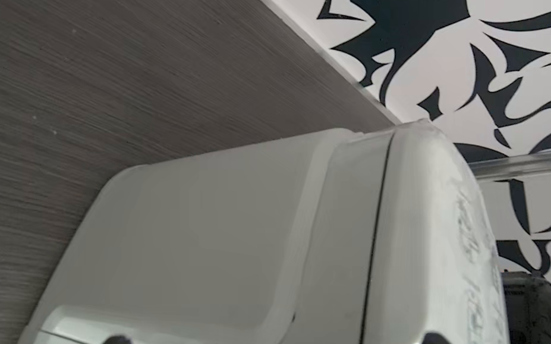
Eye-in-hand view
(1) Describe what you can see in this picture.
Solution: A large, rounded white plastic object with a dark seam sits against a grey-brown wood-grain surface, with a bold black-and-white pattern in the upper right.
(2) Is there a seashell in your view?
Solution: No, there is no seashell in view.
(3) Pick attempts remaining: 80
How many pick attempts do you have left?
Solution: You have 80 pick attempts left.
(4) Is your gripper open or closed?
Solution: Can't tell from this view.
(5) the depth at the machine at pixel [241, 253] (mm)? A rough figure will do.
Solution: around 169 millimeters
